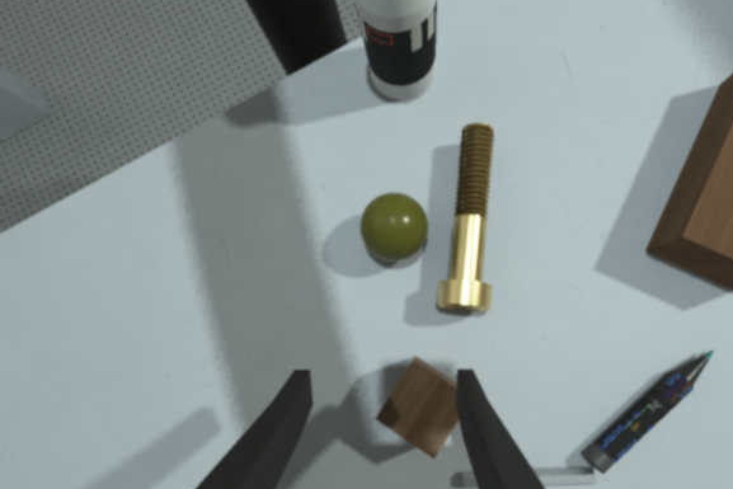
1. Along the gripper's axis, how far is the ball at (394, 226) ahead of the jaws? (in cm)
That'd be 6.5 cm.
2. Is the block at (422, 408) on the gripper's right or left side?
Right, no doubt.
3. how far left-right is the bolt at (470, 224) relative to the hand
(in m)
It comes to 0.046 m right.
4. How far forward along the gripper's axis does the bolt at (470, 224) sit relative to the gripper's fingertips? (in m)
I'd say 0.078 m.
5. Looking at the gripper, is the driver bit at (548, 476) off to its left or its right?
Going by the photo, right.
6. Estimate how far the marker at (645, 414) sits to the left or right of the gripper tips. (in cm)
Close to 14.3 cm right.
